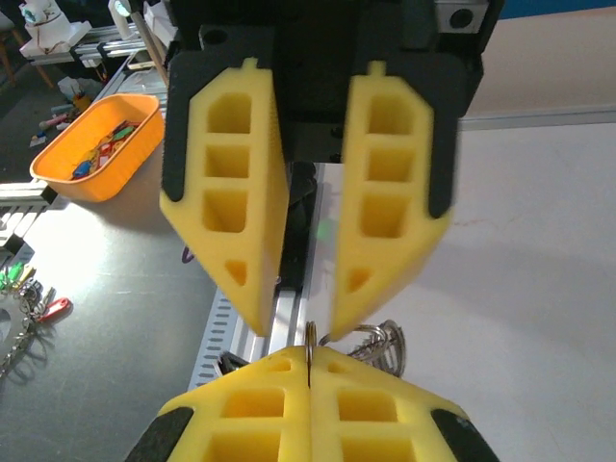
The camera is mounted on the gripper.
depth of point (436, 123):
9 cm
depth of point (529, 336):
41 cm
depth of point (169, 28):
38 cm
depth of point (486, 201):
53 cm
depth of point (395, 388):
7 cm
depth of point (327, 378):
7 cm
